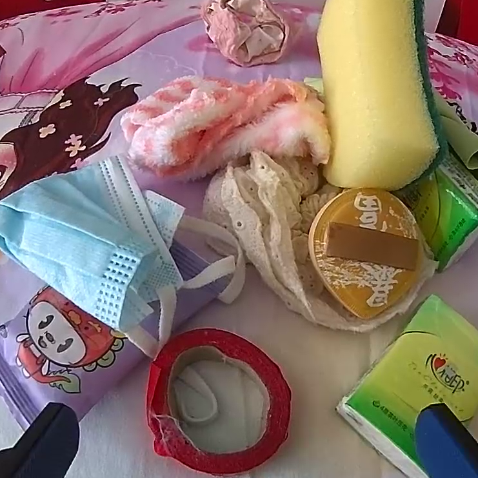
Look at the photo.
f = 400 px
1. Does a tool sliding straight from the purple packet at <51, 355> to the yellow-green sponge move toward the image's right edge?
Yes
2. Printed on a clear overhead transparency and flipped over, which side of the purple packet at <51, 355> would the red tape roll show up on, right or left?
Left
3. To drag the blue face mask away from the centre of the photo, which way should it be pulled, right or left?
Left
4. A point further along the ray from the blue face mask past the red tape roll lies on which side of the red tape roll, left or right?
Right
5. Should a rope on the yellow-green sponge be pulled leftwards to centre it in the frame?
Yes
